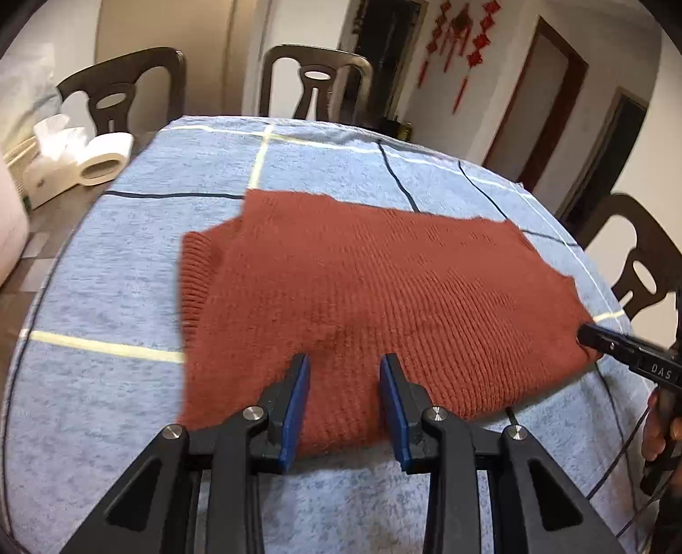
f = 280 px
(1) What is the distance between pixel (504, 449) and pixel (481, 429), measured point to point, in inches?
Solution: Close to 0.5 inches.
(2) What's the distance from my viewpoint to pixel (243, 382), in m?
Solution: Looks like 0.108 meters.
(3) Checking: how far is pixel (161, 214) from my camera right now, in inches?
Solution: Around 7.6 inches.
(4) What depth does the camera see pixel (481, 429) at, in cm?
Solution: 7.1 centimeters.
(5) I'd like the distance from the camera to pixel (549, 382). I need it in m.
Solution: Roughly 0.145 meters from the viewpoint.
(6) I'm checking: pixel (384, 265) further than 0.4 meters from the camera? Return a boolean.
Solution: false
